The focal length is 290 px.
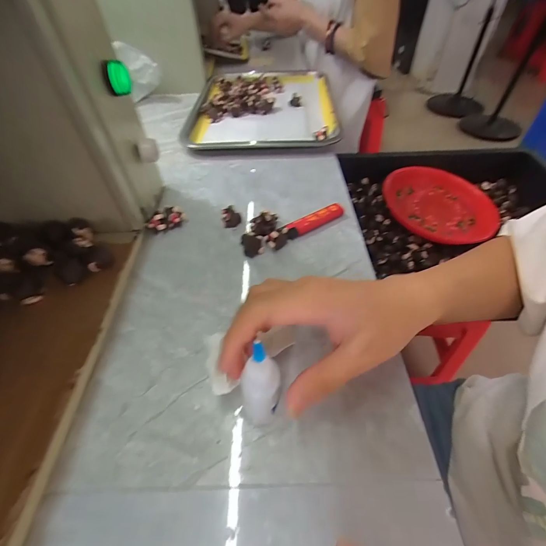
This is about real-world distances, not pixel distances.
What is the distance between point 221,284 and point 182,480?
157 millimetres

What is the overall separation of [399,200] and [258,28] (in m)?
0.681

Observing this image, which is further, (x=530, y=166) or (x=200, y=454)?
(x=530, y=166)

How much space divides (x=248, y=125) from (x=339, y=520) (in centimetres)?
55.9

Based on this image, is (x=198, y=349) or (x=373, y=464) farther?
(x=198, y=349)

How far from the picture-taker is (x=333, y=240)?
0.322 meters

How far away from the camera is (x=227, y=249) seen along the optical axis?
0.323 m

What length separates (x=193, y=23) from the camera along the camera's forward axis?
540mm

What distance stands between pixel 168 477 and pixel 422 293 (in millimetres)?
210

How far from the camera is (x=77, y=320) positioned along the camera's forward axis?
0.816ft

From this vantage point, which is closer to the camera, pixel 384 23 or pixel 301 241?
pixel 301 241

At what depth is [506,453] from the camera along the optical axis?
0.268 meters

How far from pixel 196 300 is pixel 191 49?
595 millimetres

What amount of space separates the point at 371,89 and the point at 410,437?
35.38 inches

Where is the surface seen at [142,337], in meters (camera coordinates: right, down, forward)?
(-0.113, 0.056, 0.252)

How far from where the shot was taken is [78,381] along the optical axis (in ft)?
0.707

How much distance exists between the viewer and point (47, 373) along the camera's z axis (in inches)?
8.64

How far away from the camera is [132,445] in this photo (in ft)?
0.648

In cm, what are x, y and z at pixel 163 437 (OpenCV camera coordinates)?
(-7.5, 11.4, 20.0)

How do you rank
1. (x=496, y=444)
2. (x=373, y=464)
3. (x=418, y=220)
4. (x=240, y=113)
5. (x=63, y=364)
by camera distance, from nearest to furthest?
(x=373, y=464) → (x=63, y=364) → (x=496, y=444) → (x=240, y=113) → (x=418, y=220)

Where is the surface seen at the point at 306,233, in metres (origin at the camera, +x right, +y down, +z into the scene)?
(0.038, -0.045, 0.329)

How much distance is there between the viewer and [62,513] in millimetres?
176

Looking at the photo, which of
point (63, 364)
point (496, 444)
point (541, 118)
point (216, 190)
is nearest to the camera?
point (63, 364)
